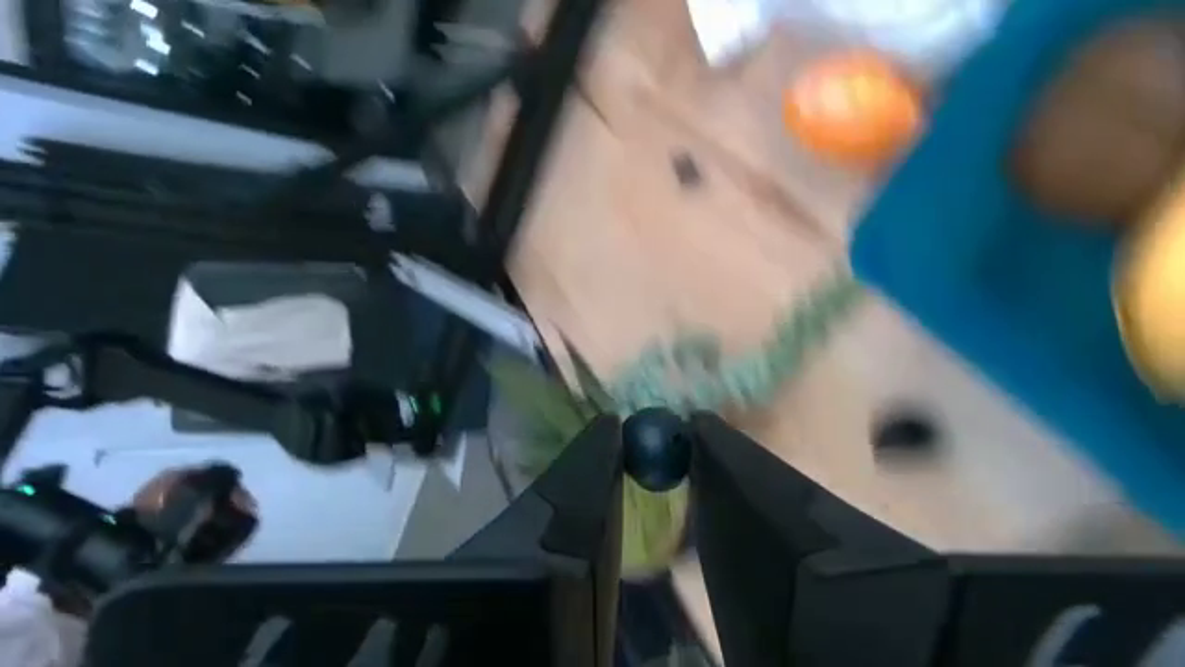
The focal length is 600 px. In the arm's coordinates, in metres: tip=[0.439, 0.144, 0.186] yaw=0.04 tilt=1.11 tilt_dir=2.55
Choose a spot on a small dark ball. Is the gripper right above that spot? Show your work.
Small dark ball: pixel (656, 438)
Spot straight below the gripper: (661, 436)
Gap right in the image: about 0.004 m
Gap up in the image: about 0.000 m
Image right, in the arm's axes = (cos(yaw), sin(yaw)) = (cos(0.04), sin(0.04)) = (0.999, 0.040)
Image up, in the arm's axes = (-sin(yaw), cos(yaw)) = (-0.040, 0.999)
Move = gap right * image right + gap up * image up = 0.004 * (0.999, 0.040) + 0.000 * (-0.040, 0.999) = (0.004, 0.000) m
Goal = tip + move = (0.439, 0.144) + (0.004, 0.000) = (0.443, 0.144) m
Distance to move = sqrt(0.004^2 + 0.000^2) = 0.004 m
Lined up (within 0.02 m)? 0.004 < 0.02, so yes
